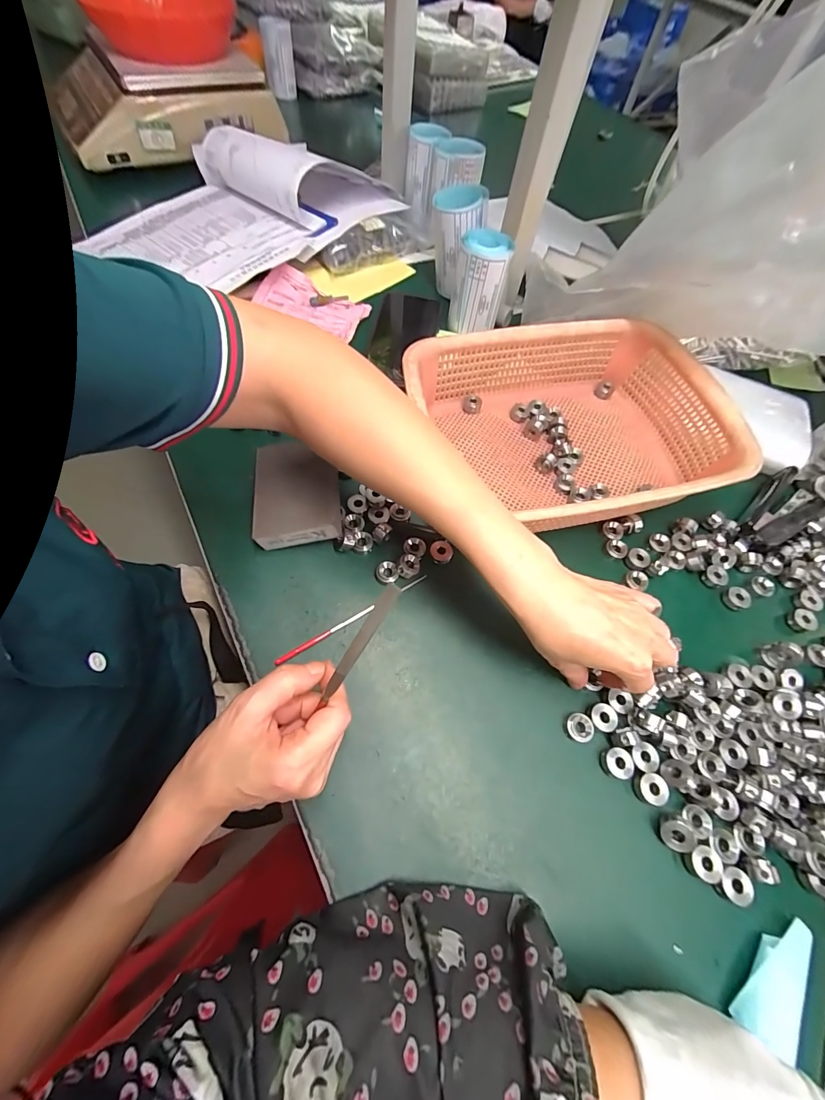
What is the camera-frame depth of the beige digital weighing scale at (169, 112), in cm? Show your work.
Opposite edges: (53, 117), (272, 92)
Actual span parallel to the image plane: about 34.9 cm
Apparent span = sqrt((272 - 53)^2 + (117 - 92)^2) = 220 px
Focal length: about 390 px
Distance from the camera = focal length * actual span / apparent span = 390 * 34.9 / 220 = 61.9 cm
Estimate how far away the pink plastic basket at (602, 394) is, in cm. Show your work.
Opposite edges: (403, 357), (761, 465)
Actual span parallel to the image plane: about 36.8 cm
Apparent span = sqrt((761 - 403)^2 + (465 - 357)^2) = 374 px
Distance from the camera = focal length * actual span / apparent span = 390 * 36.8 / 374 = 38.4 cm
